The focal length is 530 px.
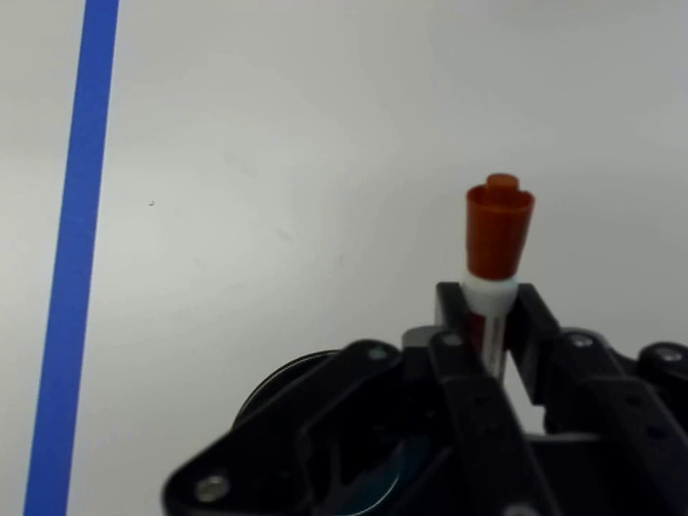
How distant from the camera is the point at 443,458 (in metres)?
0.090

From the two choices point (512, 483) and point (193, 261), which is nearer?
point (512, 483)

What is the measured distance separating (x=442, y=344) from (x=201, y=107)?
0.316m

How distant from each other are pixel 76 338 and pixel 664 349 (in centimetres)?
33.4

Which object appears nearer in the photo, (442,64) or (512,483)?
(512,483)

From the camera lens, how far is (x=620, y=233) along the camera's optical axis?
0.362 metres

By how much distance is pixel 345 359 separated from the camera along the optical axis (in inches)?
4.65

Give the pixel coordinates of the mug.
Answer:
(290, 375)

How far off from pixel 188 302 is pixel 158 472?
0.104 m

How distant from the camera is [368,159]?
1.233ft

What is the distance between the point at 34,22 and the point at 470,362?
0.426 meters

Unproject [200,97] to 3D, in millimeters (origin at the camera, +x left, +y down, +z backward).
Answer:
(102, -115, -387)

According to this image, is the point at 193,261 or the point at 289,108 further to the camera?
the point at 289,108

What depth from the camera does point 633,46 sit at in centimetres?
40.0

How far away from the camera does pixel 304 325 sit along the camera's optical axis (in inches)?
13.66

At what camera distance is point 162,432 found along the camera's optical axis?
1.087 feet

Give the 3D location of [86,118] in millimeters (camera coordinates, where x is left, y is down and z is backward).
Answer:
(178, -97, -383)

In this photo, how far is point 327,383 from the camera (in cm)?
11.0
